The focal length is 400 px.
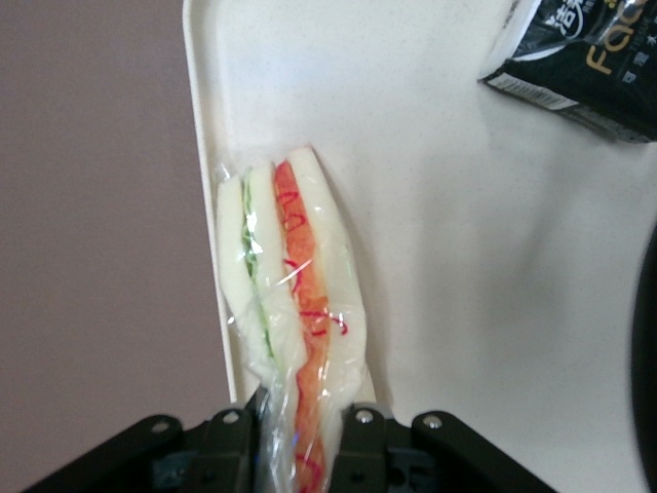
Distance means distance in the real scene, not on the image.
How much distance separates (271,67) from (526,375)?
192 millimetres

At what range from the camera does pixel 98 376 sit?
0.707 feet

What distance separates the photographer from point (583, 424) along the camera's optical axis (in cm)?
20.3

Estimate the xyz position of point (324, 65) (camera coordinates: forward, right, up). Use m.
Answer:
(0.172, -0.004, 0.079)

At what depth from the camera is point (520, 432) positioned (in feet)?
0.676

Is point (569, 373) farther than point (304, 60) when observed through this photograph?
Yes

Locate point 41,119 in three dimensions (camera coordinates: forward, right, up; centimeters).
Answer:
(18.6, -13.9, 6.1)

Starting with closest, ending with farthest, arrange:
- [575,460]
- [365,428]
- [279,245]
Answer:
[365,428] < [279,245] < [575,460]

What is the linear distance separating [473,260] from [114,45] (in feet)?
0.632

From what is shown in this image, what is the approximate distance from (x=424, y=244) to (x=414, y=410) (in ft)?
0.291

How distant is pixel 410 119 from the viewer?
175 mm

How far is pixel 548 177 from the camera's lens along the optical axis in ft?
0.582

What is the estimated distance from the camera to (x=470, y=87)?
17.1cm

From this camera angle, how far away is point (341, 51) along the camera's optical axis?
17.1 cm

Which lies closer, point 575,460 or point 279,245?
point 279,245

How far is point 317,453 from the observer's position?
0.112 metres

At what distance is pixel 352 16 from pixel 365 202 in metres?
0.080

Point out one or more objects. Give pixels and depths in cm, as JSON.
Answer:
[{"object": "thin green strip", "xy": [249, 239], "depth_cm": 16.1}, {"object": "black carton", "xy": [585, 61], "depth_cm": 14.0}]
